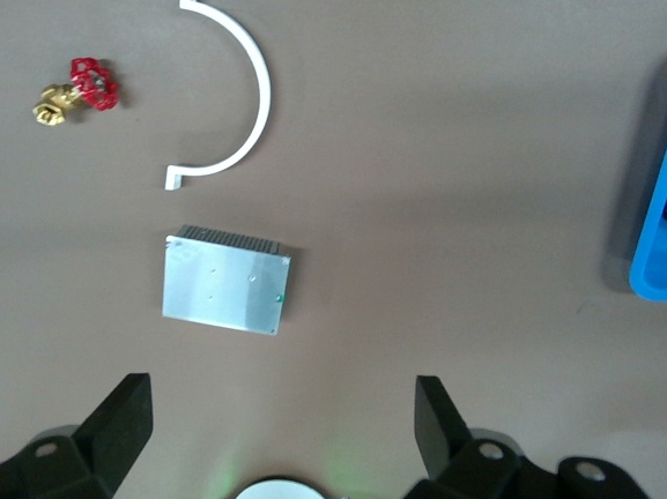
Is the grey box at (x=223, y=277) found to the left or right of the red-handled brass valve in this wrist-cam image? right
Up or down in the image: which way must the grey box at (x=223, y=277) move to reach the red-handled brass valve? up
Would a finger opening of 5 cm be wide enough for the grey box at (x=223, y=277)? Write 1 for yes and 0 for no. 0
